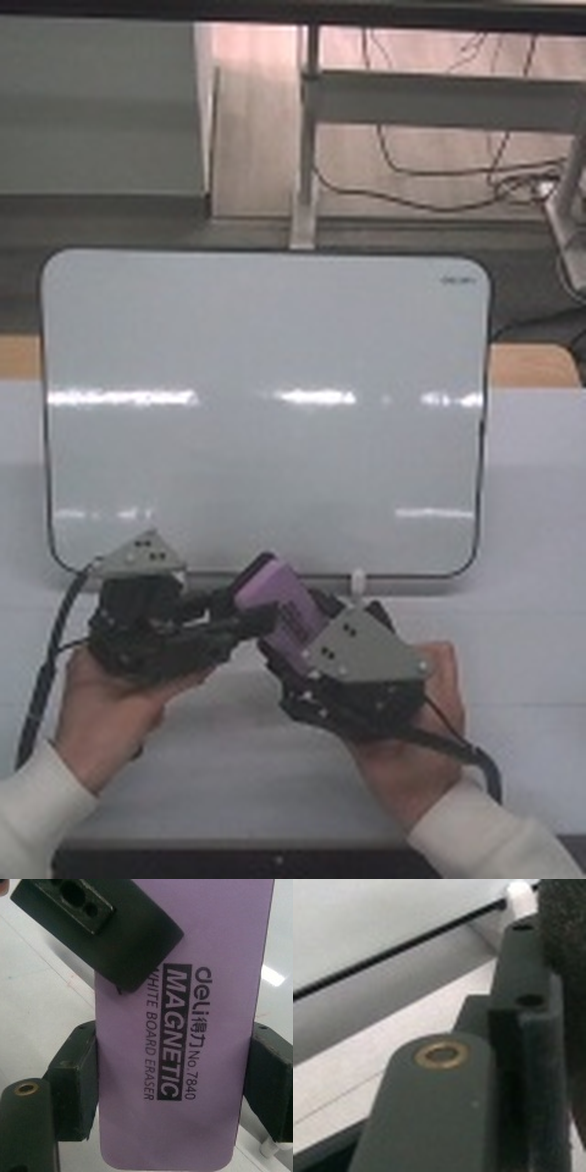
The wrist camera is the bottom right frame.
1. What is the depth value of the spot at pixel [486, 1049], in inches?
3.3
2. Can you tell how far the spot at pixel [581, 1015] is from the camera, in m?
0.091
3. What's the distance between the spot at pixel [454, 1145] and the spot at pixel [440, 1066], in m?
0.016
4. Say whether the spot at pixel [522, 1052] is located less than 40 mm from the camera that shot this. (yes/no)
No
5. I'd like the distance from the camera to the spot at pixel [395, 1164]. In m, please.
0.063
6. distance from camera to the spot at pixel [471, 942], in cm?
26.5
